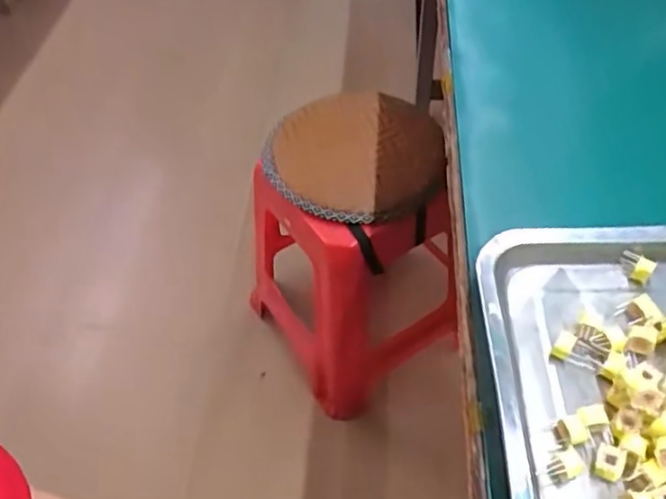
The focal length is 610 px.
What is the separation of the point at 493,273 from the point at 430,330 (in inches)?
24.30

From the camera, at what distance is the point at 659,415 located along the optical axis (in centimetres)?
34.7

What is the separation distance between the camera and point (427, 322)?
41.09 inches

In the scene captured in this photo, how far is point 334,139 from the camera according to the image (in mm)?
969

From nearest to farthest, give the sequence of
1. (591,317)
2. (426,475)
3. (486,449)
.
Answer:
(486,449) → (591,317) → (426,475)

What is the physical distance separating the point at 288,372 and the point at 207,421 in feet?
1.024

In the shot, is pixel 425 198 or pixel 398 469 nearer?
pixel 425 198

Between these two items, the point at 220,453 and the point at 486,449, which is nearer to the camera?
the point at 486,449

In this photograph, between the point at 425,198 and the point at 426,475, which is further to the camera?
the point at 426,475

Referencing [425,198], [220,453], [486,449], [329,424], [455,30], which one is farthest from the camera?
[220,453]

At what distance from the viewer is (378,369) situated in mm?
1081

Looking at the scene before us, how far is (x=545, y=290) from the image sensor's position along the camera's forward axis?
43.0cm

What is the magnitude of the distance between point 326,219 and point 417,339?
11.84 inches

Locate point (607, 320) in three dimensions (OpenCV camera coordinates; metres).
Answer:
(0.183, 0.047, 0.407)

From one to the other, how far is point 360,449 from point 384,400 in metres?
0.097

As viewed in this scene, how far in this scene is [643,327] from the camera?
0.396m

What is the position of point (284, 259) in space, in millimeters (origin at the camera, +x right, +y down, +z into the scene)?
(-103, 22, 1275)

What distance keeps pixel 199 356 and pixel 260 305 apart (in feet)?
1.237

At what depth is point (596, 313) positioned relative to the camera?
411 mm

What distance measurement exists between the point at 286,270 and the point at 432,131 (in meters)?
0.494

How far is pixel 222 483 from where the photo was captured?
1279 millimetres

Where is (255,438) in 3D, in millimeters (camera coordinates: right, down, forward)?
(-159, 387, 1240)

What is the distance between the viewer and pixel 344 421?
1114 millimetres
